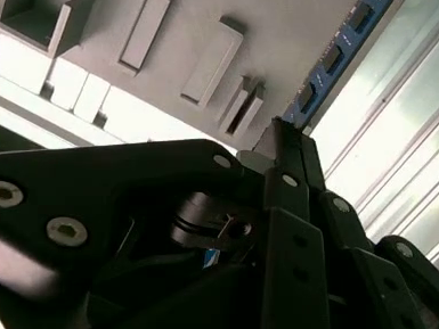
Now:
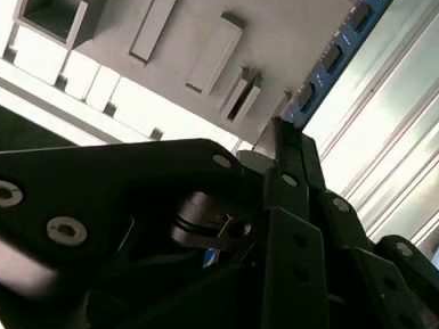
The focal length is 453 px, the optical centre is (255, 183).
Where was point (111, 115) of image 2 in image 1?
[101, 126]
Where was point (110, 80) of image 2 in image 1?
[99, 89]
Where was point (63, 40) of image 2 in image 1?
[44, 47]
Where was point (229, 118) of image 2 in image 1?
[229, 132]
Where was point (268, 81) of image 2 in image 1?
[271, 91]
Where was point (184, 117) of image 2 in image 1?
[180, 129]
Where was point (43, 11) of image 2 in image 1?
[24, 15]
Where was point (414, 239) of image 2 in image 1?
[429, 255]
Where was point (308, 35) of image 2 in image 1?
[315, 41]
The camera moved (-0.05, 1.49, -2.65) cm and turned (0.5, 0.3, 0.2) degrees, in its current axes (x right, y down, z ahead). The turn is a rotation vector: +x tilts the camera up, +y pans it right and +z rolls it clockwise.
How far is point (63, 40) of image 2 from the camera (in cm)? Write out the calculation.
Match in image 1: (44, 47)
Lens distortion: small
Without the rotation = (44, 47) rotated by (-0.5, -0.3, -0.2) degrees = (41, 52)
Disparity in x = 41 − 63 = -22 px
Pixels from centre = 41 − 255 = -214 px
Depth = (focal length × move right − pixels from centre × move ahead) ÷ disparity = (453 × (-0.05) − (-214) × (-2.65)) ÷ (-22) = (-22.65 − 567.1) ÷ (-22) = -589.75 ÷ (-22) = 26.8 cm
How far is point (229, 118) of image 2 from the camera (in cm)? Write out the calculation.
Match in image 1: (229, 132)
Lens distortion: small
Without the rotation = (229, 132) rotated by (-0.5, -0.3, -0.2) degrees = (226, 136)
Disparity in y = 136 − 118 = 18 px
Pixels from centre = 136 − 183 = -47 px
Depth = (focal length × move down − pixels from centre × move ahead) ÷ disparity = (453 × 1.49 − (-47) × (-2.65)) ÷ 18 = (674.97 − 124.55) ÷ 18 = 550.42 ÷ 18 = 30.6 cm
